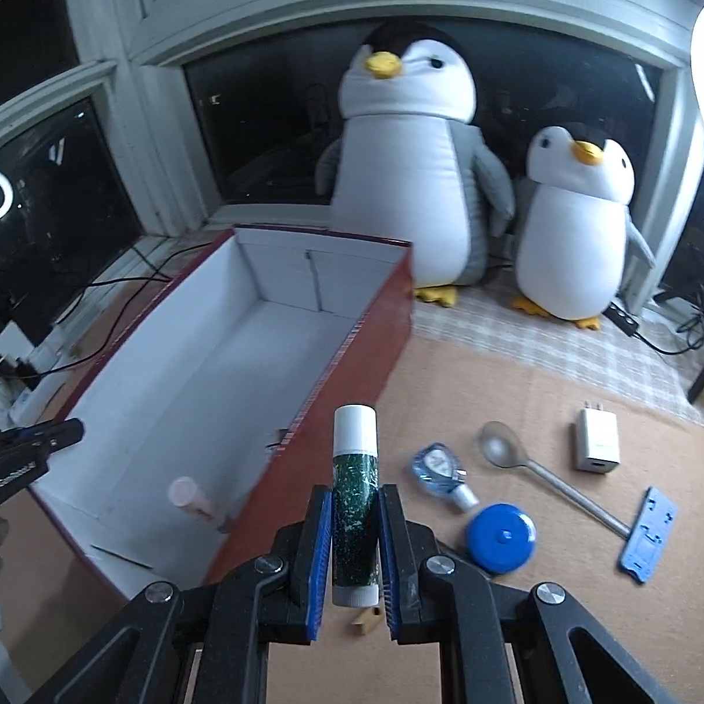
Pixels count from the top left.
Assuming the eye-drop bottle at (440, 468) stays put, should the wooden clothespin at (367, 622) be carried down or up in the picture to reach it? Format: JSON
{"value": "up"}
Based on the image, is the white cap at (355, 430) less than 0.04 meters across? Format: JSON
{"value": true}
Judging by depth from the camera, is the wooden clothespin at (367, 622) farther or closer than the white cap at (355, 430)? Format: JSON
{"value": "farther"}
